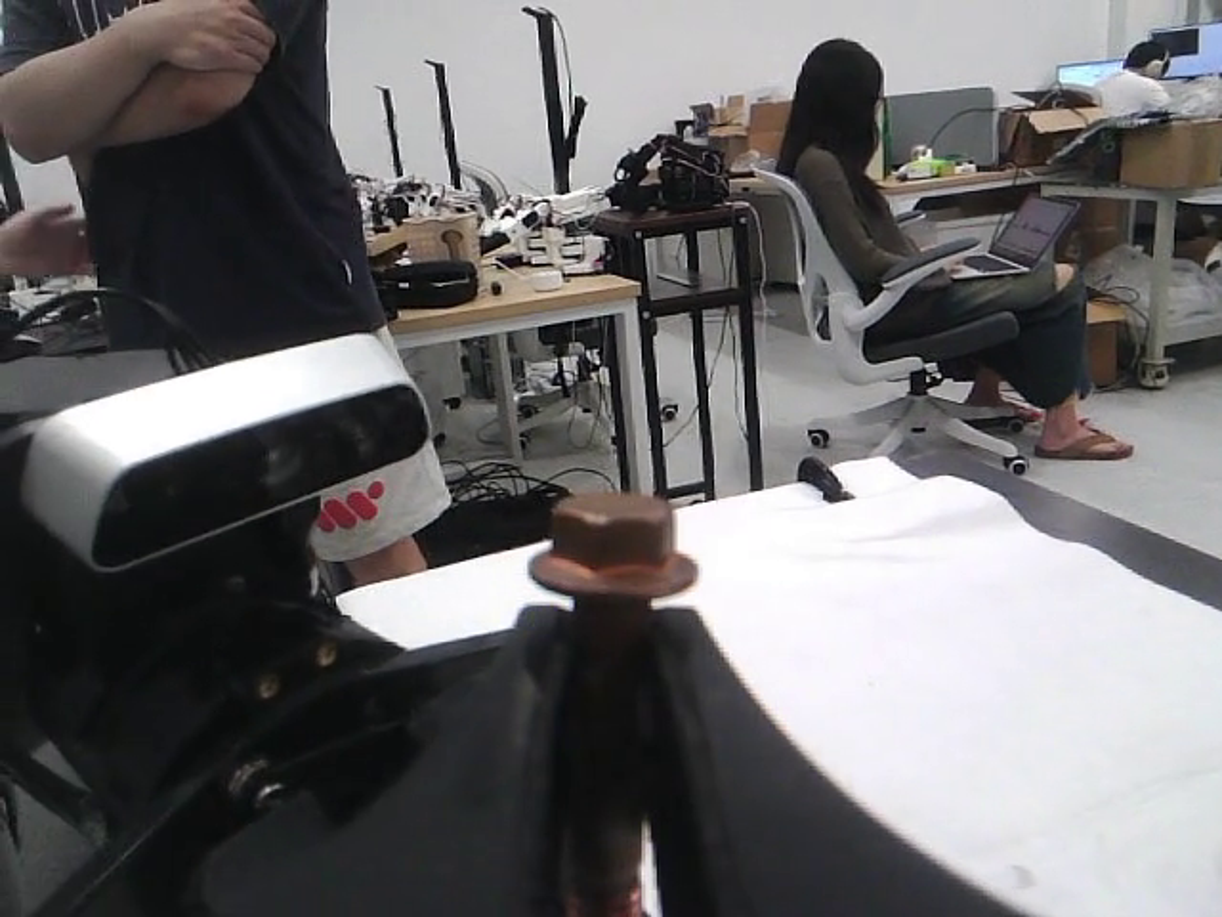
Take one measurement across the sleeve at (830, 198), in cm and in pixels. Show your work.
True size ≈ 39.3 cm
Endpoints: (802, 157), (882, 275)
Size in pixels = √((882 − 802)² + (275 − 157)²) = 143 px
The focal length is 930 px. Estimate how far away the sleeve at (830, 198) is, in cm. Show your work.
Depth = focal length × true size ÷ size in pixels = 930 × 39.3 ÷ 143 = 255.6 cm
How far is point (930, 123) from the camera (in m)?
3.589
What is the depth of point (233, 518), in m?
0.187
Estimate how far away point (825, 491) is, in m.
0.778
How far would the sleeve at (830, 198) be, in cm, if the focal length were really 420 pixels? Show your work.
Depth = focal length × true size ÷ size in pixels = 420 × 39.3 ÷ 143 = 115.4 cm
